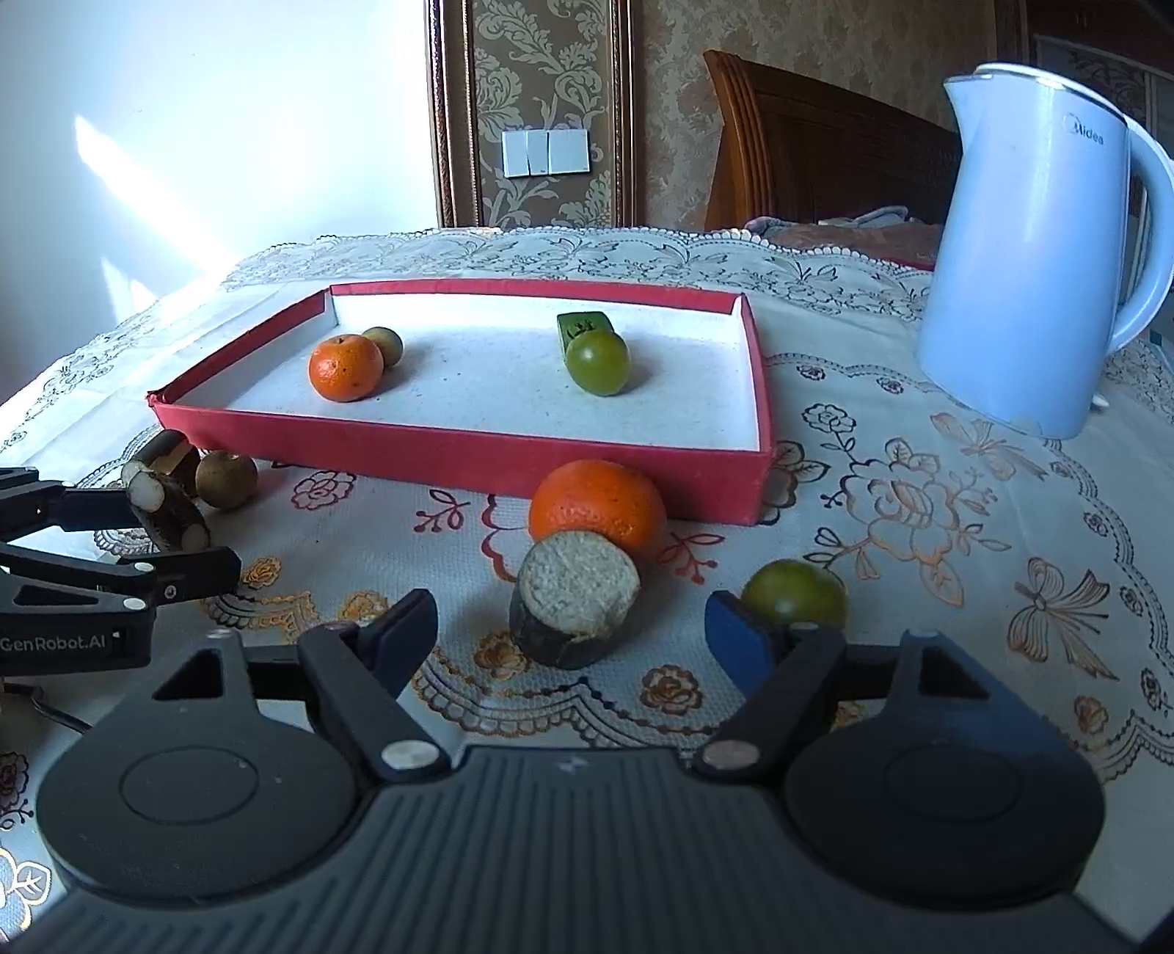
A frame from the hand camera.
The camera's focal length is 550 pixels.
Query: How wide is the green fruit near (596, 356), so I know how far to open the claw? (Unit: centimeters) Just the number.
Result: 3.1
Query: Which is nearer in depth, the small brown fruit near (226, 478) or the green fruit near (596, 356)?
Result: small brown fruit
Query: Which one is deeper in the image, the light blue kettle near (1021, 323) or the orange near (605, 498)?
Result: light blue kettle
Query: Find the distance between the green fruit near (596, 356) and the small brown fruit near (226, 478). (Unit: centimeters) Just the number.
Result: 18.4
